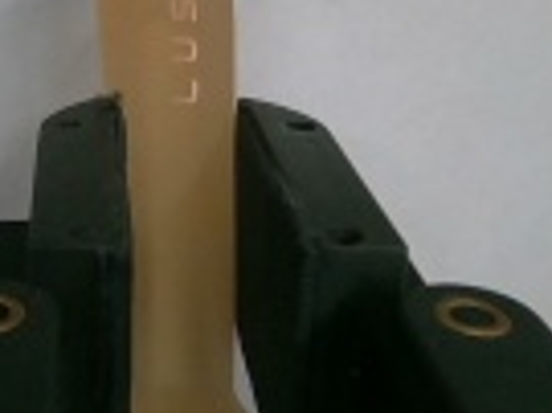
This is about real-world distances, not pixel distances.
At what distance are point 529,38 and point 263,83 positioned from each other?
0.150 feet

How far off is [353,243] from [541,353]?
16 millimetres

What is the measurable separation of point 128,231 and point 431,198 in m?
0.071

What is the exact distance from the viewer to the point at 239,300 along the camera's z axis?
0.296ft

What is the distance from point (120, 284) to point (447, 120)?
81 mm

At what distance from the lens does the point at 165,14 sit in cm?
8.9

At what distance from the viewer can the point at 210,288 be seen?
85mm

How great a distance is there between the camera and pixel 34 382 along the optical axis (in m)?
0.061

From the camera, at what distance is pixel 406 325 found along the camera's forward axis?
7.3 cm

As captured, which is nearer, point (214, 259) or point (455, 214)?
point (214, 259)

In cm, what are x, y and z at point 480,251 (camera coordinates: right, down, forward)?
(2.8, 0.6, 13.7)

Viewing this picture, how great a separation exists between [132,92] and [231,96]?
0.011 m

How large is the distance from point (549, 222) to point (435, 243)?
18 mm

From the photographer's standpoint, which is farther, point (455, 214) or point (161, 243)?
point (455, 214)

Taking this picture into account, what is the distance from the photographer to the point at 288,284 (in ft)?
0.258

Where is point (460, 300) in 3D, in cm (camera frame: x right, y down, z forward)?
(1.4, 0.7, 7.7)

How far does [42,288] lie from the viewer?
0.239ft

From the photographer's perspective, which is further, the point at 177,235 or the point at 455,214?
the point at 455,214

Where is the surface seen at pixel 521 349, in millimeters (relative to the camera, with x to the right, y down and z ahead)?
(18, 10, 72)

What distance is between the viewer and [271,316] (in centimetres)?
8.2

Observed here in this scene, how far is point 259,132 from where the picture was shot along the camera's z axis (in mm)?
92
